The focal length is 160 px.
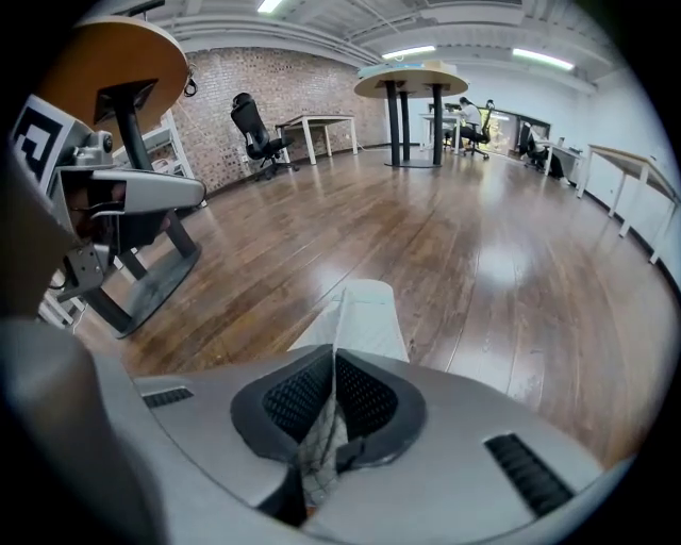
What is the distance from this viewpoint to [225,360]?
0.225 meters

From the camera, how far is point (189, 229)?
943 mm

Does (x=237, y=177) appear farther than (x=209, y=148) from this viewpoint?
Yes

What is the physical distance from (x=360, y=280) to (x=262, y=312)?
207 mm

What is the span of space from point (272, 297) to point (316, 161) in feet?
10.262

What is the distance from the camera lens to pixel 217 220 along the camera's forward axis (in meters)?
0.889

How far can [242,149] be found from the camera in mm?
2030

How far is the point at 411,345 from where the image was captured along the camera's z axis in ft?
0.684

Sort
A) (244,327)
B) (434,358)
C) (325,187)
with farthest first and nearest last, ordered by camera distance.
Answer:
(325,187) → (244,327) → (434,358)

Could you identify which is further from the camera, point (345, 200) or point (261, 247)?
point (345, 200)

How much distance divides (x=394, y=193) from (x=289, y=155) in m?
2.930

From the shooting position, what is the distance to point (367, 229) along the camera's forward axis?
473 millimetres

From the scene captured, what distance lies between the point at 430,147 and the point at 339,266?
5499 mm

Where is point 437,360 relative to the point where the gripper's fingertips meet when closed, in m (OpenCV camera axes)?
(0.152, 0.078, 0.077)

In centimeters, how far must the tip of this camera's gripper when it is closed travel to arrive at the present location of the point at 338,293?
20.0

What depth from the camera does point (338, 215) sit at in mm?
582

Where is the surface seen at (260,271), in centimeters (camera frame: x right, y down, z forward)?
(-19.4, 1.3, 39.8)

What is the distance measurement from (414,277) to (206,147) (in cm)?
300.5

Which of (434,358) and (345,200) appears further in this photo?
(345,200)

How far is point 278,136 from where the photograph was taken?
2.353 m

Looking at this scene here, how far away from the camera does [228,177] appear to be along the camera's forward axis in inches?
81.37

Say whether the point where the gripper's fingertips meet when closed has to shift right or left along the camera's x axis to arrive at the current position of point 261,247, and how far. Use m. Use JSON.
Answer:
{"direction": "left", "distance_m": 0.233}

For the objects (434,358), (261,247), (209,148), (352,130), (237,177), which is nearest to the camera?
(434,358)

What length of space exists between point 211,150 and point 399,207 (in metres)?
2.798

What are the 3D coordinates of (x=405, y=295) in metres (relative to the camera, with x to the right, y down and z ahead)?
(0.131, 0.052, 0.277)

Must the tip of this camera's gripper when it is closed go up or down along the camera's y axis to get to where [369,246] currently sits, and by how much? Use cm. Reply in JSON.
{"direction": "up", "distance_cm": 10.6}

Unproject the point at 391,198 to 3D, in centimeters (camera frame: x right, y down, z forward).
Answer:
(24.7, -30.0, 65.0)
